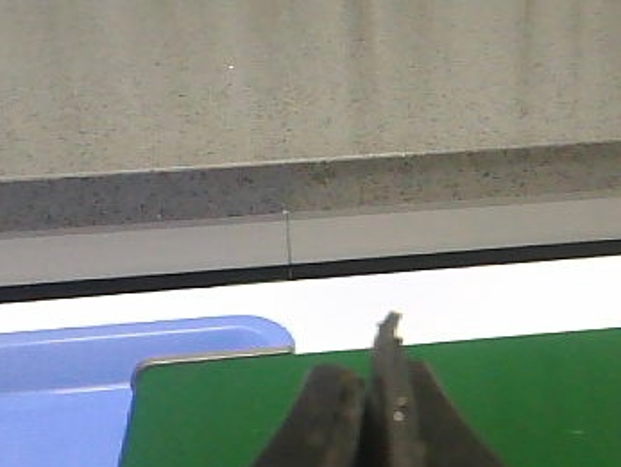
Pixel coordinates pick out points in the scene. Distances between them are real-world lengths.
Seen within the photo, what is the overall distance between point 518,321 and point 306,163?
17.5 centimetres

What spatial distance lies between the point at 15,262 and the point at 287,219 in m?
0.189

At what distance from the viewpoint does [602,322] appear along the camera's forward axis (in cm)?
56.4

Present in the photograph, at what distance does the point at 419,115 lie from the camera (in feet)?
2.110

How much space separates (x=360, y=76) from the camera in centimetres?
72.0

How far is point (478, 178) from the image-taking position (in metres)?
0.598

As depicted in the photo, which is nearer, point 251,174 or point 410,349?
point 410,349

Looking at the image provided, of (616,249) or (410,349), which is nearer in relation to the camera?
(410,349)

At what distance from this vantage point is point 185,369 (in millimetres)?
443

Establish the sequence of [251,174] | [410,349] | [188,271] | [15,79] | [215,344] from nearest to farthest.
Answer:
[410,349], [215,344], [251,174], [188,271], [15,79]

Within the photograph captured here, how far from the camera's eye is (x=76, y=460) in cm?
48.7

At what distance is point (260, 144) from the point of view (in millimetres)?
613

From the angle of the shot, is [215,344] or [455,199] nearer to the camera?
[215,344]

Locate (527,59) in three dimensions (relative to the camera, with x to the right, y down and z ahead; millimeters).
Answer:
(184, -148, 734)

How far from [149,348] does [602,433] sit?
0.892 ft

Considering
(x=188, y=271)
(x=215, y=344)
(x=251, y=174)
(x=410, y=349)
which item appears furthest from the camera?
(x=188, y=271)

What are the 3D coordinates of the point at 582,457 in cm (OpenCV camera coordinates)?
(11.7, 9.6, 37.2)

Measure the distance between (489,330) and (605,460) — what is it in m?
0.200

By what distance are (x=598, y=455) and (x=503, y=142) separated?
0.272 m

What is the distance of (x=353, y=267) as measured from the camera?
2.093ft

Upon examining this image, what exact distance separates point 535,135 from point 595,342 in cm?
20.5

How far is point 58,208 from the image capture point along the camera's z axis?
1.956 feet

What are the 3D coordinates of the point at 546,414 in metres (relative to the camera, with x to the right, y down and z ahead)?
(0.108, 0.082, 0.396)
